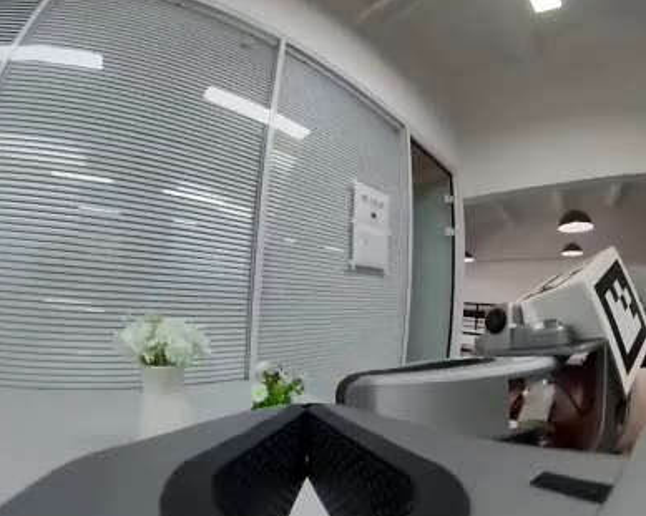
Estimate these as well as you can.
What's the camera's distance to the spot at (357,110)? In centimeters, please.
151.8 centimeters
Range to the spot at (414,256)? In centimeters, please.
262.1 centimeters
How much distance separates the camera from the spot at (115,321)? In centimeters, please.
64.5 centimeters
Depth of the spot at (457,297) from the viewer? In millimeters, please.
2296 millimeters
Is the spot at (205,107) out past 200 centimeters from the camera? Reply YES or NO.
NO
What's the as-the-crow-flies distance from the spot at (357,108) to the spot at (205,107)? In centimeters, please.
101.3 centimeters
